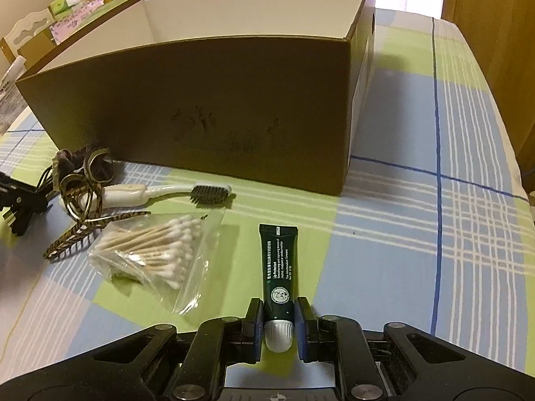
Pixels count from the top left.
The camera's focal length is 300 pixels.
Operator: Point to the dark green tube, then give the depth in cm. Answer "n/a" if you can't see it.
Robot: x=278, y=268, 17.0 cm
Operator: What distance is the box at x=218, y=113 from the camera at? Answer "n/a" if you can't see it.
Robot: 18.4 cm.
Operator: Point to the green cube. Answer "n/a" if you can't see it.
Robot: n/a
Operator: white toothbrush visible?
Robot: Yes.
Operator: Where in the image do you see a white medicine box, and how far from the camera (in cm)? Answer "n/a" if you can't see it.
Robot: n/a
